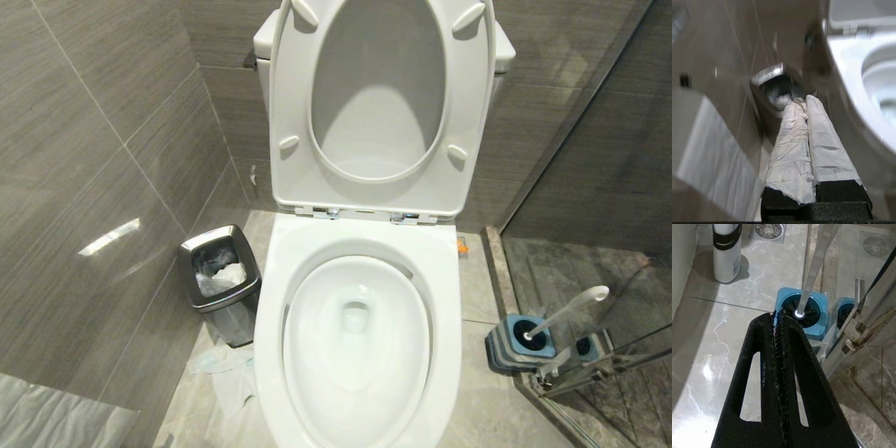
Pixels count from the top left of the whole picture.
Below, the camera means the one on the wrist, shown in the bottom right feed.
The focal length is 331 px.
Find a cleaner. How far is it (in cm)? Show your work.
Location: (726, 233)
Edge pixels: (712, 233), (741, 233)
Size in the image = 741 - 712 = 29 px
Actual size ~ 6.2 cm
Depth = focal length * actual size / size in the image = 331 * 6.2 / 29 = 70.8 cm
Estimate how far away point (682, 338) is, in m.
0.782
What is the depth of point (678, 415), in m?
0.698
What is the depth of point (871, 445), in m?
0.631
